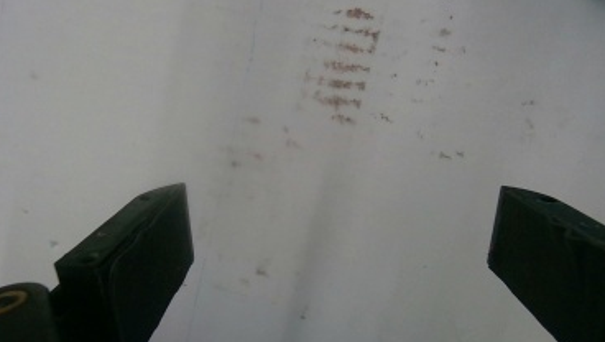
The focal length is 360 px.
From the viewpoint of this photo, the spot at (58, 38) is 24.7 cm away.
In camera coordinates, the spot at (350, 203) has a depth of 23.5 cm.
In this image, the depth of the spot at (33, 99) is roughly 25.3 cm.
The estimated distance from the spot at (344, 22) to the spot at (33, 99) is 22.3 cm.
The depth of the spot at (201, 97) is 24.0 cm.
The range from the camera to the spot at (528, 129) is 22.1 cm.
